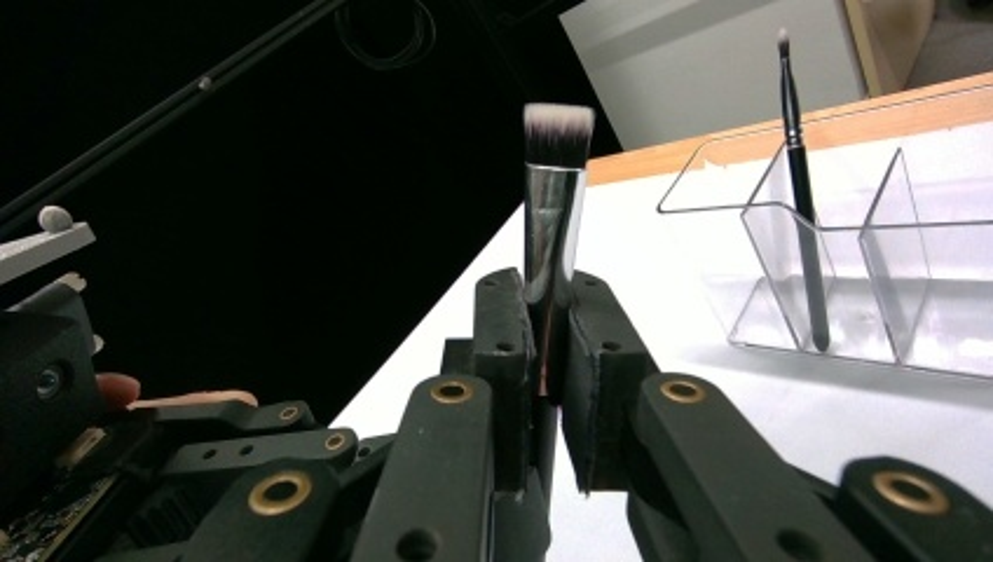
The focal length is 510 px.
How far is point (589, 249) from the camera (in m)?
0.465
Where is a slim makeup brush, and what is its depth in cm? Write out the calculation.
Position in the image: (556, 122)
Opposite edges: (559, 104), (559, 403)
Size in the image = 403 - 104 = 299 px
True size ≈ 5.3 cm
Depth = focal length · true size / size in the image = 510 · 5.3 / 299 = 9.0 cm
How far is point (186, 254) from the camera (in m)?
1.098
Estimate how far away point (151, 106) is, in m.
1.050
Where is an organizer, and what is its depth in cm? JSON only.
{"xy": [900, 232], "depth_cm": 18.3}
